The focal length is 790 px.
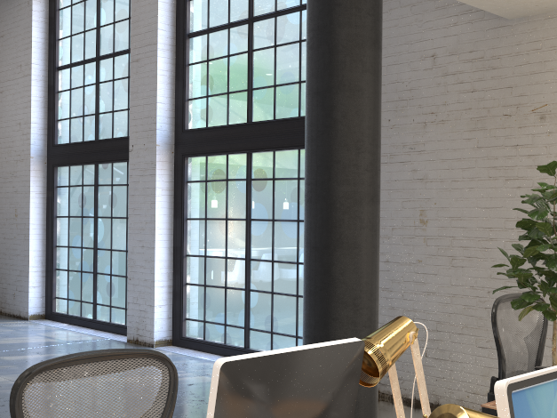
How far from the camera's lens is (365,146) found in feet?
17.4

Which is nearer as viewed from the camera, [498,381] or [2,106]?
[498,381]

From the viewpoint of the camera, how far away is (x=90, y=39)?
10702 millimetres

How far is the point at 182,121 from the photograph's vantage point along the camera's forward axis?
913 centimetres

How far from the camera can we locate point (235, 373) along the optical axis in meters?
1.68

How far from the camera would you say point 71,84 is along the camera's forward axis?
11.0 metres

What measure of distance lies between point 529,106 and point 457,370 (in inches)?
82.5

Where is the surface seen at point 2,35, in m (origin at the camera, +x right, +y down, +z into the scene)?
(-4.17, -2.62, 11.88)

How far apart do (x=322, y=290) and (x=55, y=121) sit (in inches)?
281

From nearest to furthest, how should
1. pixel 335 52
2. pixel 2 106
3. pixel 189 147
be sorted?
pixel 335 52 < pixel 189 147 < pixel 2 106

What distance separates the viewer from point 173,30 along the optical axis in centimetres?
921

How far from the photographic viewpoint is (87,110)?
10.7 metres

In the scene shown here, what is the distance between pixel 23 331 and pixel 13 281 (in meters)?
1.57

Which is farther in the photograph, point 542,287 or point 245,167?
point 245,167

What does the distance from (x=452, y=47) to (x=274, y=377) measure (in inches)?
196

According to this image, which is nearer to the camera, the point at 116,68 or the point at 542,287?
the point at 542,287

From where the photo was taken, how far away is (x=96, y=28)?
10533mm

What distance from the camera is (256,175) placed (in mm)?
8309

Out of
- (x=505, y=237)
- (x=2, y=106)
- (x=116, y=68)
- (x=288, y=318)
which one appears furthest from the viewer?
(x=2, y=106)

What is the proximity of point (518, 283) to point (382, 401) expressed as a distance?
11.1ft

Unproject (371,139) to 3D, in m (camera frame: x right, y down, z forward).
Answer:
(0.63, -0.47, 5.32)

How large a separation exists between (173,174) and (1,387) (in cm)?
330

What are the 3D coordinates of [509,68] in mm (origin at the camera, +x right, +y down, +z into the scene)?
(1720, -1042, 5901)
